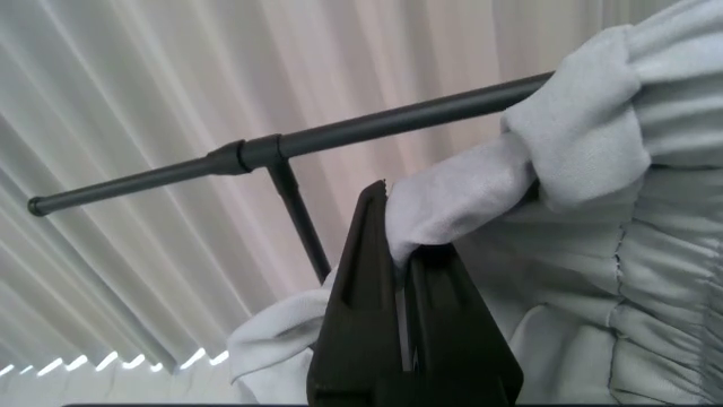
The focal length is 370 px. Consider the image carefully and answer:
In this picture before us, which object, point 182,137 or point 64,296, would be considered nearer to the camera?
point 182,137

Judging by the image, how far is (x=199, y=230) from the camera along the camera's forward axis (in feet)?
4.411

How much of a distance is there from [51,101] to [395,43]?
3.418 ft

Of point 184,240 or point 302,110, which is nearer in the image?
point 302,110

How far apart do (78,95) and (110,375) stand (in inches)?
57.24

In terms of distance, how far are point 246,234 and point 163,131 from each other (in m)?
0.460

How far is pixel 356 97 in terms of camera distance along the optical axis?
1.005 meters

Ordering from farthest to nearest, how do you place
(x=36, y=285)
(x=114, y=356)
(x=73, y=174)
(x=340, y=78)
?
(x=114, y=356) > (x=36, y=285) > (x=73, y=174) > (x=340, y=78)

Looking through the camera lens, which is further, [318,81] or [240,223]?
[240,223]

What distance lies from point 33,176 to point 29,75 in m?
0.379

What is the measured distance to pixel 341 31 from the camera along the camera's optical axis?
906mm

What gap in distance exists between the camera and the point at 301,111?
104.6 centimetres

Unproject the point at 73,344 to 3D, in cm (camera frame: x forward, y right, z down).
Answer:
(179.6, -141.8, 69.4)

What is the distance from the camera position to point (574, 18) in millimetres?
812

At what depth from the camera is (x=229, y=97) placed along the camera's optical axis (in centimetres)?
103.5

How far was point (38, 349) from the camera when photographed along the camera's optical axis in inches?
72.93

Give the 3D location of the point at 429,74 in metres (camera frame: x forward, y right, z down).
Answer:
(0.933, 0.182, -0.336)

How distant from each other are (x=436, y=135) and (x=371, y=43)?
303 millimetres

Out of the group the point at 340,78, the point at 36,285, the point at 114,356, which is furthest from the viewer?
the point at 114,356

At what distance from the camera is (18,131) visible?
1151mm

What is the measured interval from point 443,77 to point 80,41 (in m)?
0.989

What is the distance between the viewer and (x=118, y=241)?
140.6cm

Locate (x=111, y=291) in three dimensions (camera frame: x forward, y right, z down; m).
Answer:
(1.531, -1.048, 0.365)
